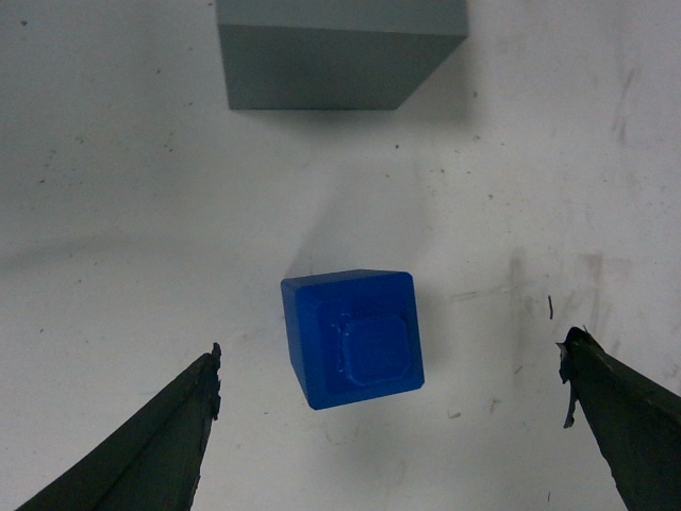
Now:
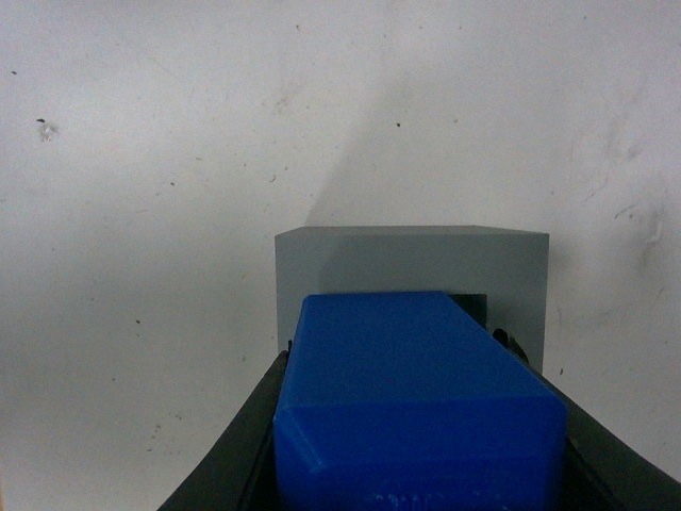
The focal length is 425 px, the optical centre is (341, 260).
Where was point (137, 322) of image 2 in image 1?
[28, 14]
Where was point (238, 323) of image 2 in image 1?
[155, 25]
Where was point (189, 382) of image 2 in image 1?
[98, 89]
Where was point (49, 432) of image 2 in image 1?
out of view
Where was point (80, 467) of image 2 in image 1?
out of view
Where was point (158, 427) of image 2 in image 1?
[58, 143]
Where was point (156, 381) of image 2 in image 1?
[55, 87]
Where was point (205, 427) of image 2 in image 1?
[118, 143]
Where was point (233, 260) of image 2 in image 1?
out of view
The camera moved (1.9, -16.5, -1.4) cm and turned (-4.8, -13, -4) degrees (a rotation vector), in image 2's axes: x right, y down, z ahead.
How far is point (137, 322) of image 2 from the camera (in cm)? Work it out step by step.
Same point in image 1: (28, 14)
Lens distortion: small
Without the rotation = (28, 14) rotated by (4.8, 13, 4) degrees = (163, -18)
Disparity in y = -18 − 322 = -340 px
Pixels from centre = -18 − 260 = -278 px
Depth = (focal length × move down − pixels from centre × move ahead) ÷ disparity = (425 × (-16.5) − (-278) × (-1.4)) ÷ (-340) = (-7012.5 − 389.2) ÷ (-340) = -7401.7 ÷ (-340) = 21.8 cm
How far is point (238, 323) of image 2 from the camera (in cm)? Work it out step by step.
Same point in image 1: (155, 25)
Lens distortion: small
Without the rotation = (155, 25) rotated by (4.8, 13, 4) degrees = (272, -15)
Disparity in y = -15 − 323 = -338 px
Pixels from centre = -15 − 260 = -275 px
Depth = (focal length × move down − pixels from centre × move ahead) ÷ disparity = (425 × (-16.5) − (-275) × (-1.4)) ÷ (-338) = (-7012.5 − 385) ÷ (-338) = -7397.5 ÷ (-338) = 21.9 cm
